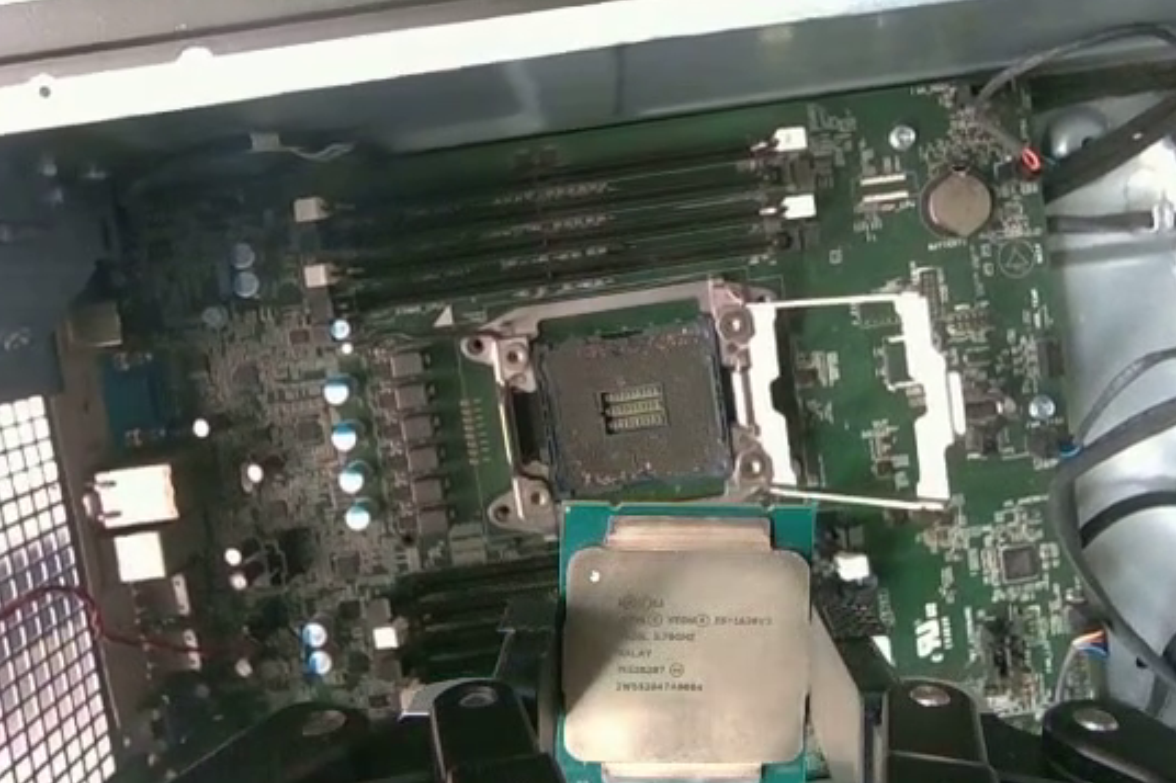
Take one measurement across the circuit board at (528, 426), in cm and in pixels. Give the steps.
Real size ~ 30.6 cm
Edge pixels: (123, 446), (1061, 400)
Size in pixels = sqrt((1061 - 123)**2 + (446 - 400)**2) = 939 px
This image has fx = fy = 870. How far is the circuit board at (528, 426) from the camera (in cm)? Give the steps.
Distance = focal length * real size / size in pixels = 870 * 30.6 / 939 = 28.4 cm
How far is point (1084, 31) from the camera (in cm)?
23.7
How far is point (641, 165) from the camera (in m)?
0.279
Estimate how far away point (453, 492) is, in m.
0.287
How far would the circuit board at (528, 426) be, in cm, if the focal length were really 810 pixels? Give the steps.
Distance = focal length * real size / size in pixels = 810 * 30.6 / 939 = 26.4 cm
